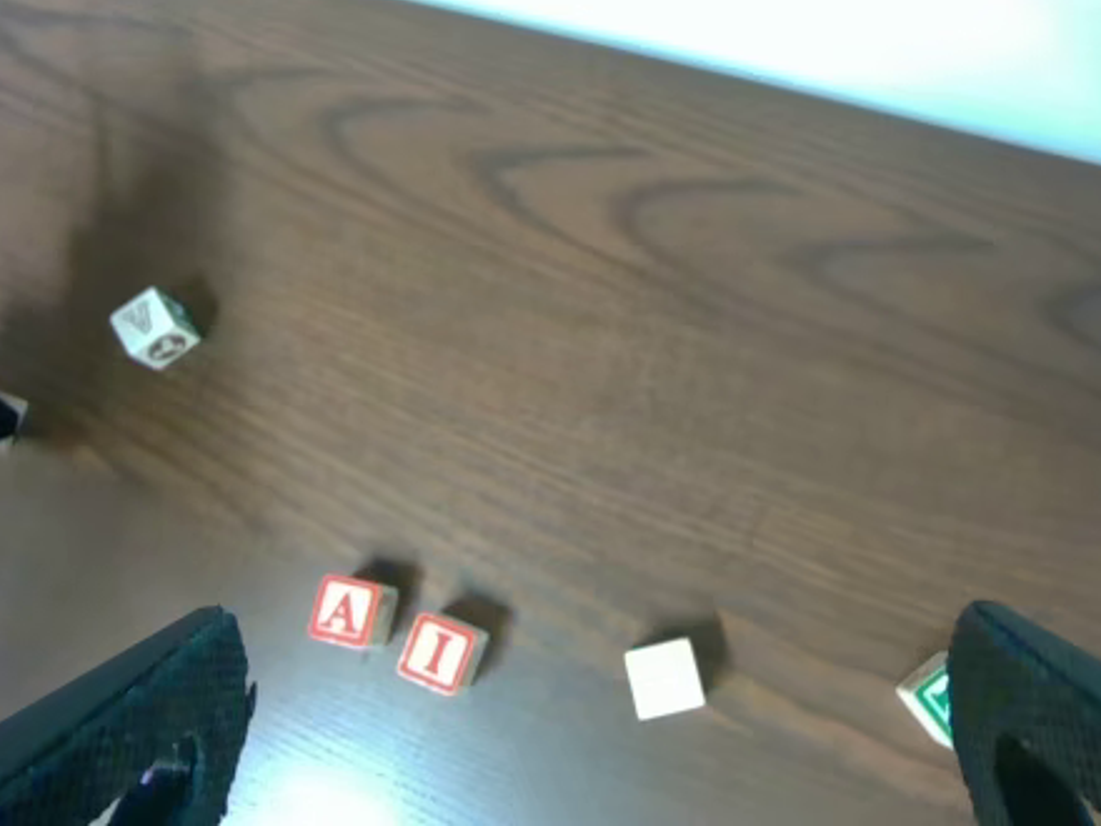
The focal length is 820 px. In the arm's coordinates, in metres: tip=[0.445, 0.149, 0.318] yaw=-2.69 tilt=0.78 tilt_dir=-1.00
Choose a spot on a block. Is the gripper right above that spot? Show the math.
Block: at (661, 667)
Going straight down, the gripper lands at: (664, 663)
Offset right in the picture ≈ -0.002 m
Offset up in the picture ≈ -0.001 m
Picture right, in the arm's axes = (cos(yaw), sin(yaw)) = (cos(-2.69), sin(-2.69)) = (-0.900, -0.436)
Picture up, in the arm's axes = (-sin(yaw), cos(yaw)) = (0.436, -0.900)
Move = offset right · picture right + offset up · picture up = -0.002 · (-0.900, -0.436) + (-0.001) · (0.436, -0.900) = (0.001, 0.002) m
Goal = tip + move = (0.445, 0.149) + (0.001, 0.002) = (0.446, 0.151) m
Distance to move = √(0.001² + 0.002²) = 0.002 m
Lined up (within 0.02 m)? 0.002 < 0.02, so yes
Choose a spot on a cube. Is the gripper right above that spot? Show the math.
Cube: at (446, 642)
Going straight down, the gripper lands at: (664, 663)
Offset right in the picture ≈ -0.103 m
Offset up in the picture ≈ 0.009 m
Picture right, in the arm's axes = (cos(yaw), sin(yaw)) = (cos(-2.69), sin(-2.69)) = (-0.900, -0.436)
Picture up, in the arm's axes = (-sin(yaw), cos(yaw)) = (0.436, -0.900)
Move = offset right · picture right + offset up · picture up = -0.103 · (-0.900, -0.436) + 0.009 · (0.436, -0.900) = (0.097, 0.037) m
Goal = tip + move = (0.445, 0.149) + (0.097, 0.037) = (0.542, 0.186) m
Distance to move = √(0.097² + 0.037²) = 0.104 m
Lined up (within 0.02 m)? 0.104 ≥ 0.02, so no
